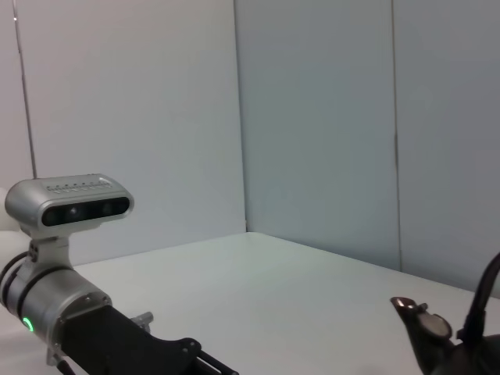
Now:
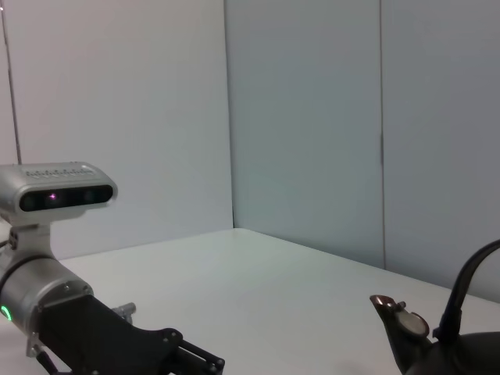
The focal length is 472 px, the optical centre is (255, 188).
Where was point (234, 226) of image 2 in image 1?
[247, 230]
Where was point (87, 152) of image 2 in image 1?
[100, 158]
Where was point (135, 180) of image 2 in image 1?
[148, 186]
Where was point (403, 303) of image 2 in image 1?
[425, 305]
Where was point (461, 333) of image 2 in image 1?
[485, 334]
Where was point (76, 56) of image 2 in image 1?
[88, 63]
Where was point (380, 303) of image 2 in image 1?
[401, 305]
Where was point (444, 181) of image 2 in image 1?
[461, 181]
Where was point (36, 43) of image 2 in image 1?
[48, 51]
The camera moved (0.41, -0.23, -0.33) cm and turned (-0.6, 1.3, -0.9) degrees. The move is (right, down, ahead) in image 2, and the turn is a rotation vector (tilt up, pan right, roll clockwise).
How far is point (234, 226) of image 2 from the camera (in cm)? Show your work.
Match in image 1: (247, 230)
Lens distortion: small
Corrected for the turn = (247, 230) rotated by (0.6, -1.3, 0.9) degrees = (236, 225)
Disparity in x = 236 - 234 = 2 px, too small to triangulate
Depth: about 103.8 cm
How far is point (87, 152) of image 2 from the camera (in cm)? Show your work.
Match in image 1: (100, 158)
Lens distortion: small
Corrected for the turn = (100, 158) rotated by (0.6, -1.3, 0.9) degrees = (88, 150)
Disparity in y = 150 - 152 = -2 px, too small to triangulate
Depth: about 83.4 cm
